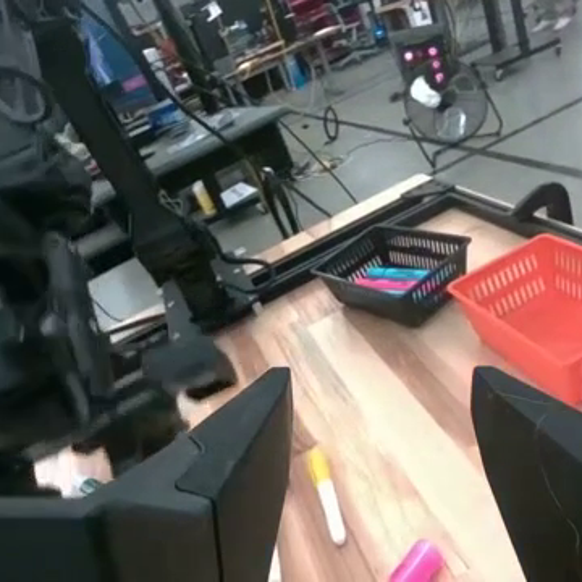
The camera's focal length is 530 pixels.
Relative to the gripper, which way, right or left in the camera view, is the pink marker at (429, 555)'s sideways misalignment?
right
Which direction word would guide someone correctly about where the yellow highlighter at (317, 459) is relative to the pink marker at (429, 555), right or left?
left
